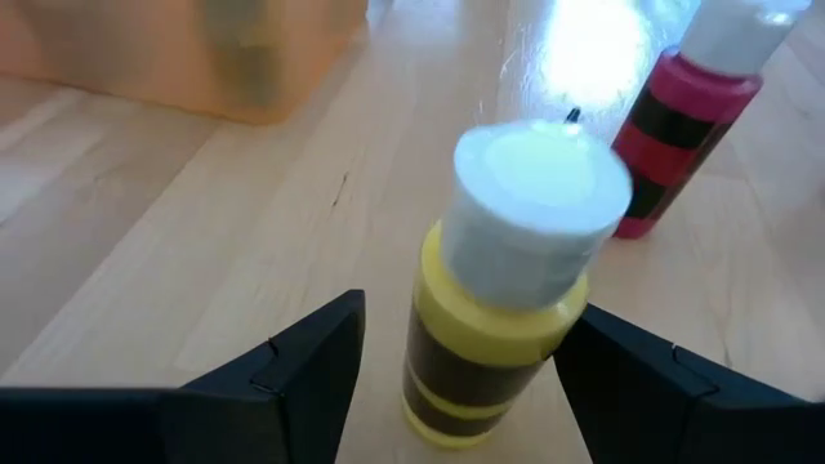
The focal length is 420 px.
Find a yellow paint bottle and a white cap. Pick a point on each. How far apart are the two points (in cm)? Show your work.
Yellow paint bottle: at (539, 204), depth ≈ 5.7 cm
White cap: at (543, 178), depth ≈ 6.0 cm
Offset across the image ≈ 0.4 cm
Depth offset = 6.0 − 5.7 = 0.3 cm
Straight-line distance = √(offset across the image² + depth offset²) = √(0.4² + 0.3²) = 0.5 cm
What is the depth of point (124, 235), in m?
0.17
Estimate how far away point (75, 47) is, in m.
0.20
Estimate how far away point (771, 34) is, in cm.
12.3
